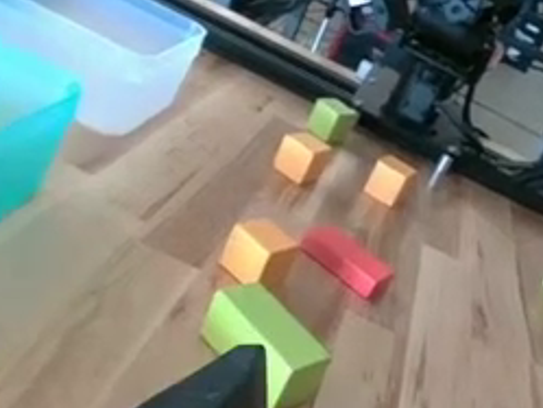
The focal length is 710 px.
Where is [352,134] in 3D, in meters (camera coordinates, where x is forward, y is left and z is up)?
(0.717, -0.083, 0.070)

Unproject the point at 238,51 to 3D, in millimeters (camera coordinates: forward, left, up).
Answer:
(766, 31, 159)

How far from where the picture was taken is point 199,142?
1.845 feet

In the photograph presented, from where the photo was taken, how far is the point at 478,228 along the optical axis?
63.2 centimetres

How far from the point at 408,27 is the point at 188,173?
0.248 metres

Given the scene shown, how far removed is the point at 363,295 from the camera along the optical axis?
0.454m

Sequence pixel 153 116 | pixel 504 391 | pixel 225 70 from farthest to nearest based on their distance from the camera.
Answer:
pixel 225 70 > pixel 153 116 > pixel 504 391

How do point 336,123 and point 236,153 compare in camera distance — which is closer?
point 236,153

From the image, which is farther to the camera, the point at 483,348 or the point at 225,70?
the point at 225,70

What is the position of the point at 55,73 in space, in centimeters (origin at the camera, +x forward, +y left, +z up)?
(41.1, 11.6, 7.1)

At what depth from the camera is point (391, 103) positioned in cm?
74.7

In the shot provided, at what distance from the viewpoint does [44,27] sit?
1.592 ft

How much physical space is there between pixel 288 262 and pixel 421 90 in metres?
0.370

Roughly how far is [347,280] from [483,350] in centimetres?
10.2

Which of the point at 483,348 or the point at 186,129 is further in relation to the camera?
the point at 186,129

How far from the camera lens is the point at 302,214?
52.3cm

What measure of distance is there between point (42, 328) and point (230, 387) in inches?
10.39

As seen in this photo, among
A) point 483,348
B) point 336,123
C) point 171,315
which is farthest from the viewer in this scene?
point 336,123

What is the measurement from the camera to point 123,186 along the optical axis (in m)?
0.462

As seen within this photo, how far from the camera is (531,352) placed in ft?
1.553

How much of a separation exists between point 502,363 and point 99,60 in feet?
1.086

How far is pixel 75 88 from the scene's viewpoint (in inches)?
15.69

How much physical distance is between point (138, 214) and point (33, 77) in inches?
3.73
